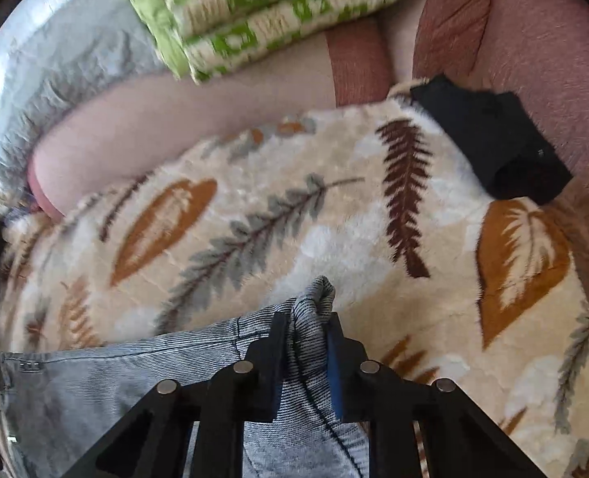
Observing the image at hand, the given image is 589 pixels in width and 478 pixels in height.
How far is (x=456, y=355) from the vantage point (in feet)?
0.387

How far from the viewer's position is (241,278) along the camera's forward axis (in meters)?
0.178

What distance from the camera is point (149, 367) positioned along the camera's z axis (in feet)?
0.458

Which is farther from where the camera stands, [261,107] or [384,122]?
[261,107]

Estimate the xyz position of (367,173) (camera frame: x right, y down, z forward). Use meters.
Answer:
(0.060, -0.055, 0.199)

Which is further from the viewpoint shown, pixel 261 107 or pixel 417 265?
pixel 261 107

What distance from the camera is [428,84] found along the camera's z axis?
0.804 ft

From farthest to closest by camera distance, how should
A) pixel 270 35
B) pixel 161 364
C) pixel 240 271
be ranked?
1. pixel 270 35
2. pixel 240 271
3. pixel 161 364

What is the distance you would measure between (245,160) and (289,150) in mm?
47

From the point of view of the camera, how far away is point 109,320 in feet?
0.626

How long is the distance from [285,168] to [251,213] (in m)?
0.054

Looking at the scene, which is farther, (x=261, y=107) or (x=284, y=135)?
(x=261, y=107)

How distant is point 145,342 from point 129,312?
0.212 ft

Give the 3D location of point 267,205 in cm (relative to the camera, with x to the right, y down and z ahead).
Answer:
(-2.3, -2.8, 20.7)

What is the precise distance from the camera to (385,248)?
162 millimetres

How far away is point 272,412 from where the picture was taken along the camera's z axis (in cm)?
6.2

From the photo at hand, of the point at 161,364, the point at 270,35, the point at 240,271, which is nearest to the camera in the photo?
the point at 161,364

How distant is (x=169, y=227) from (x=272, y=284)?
131 millimetres

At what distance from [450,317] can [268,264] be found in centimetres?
12.8

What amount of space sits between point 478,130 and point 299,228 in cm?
19.8

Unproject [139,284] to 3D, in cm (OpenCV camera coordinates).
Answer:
(-14.6, 4.1, 20.3)

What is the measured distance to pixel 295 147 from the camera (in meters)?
0.239

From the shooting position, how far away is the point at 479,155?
0.562ft
